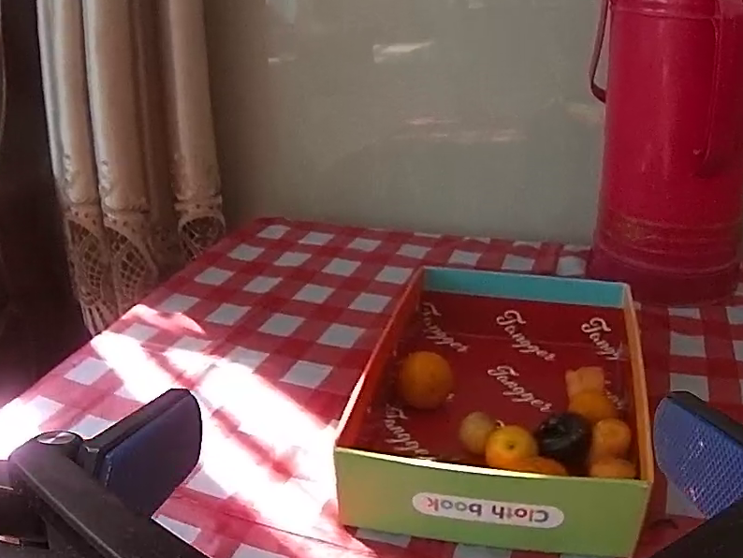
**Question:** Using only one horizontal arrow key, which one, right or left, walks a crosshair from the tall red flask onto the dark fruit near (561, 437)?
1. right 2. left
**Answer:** 2

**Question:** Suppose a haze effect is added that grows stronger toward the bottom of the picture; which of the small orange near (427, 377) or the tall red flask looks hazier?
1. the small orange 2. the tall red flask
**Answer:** 1

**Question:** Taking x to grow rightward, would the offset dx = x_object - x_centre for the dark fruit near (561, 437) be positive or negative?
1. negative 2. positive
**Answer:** 2

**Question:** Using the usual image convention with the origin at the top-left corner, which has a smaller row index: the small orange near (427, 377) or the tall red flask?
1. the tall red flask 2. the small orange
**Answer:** 1

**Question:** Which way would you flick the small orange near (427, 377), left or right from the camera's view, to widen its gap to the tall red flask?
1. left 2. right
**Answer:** 1

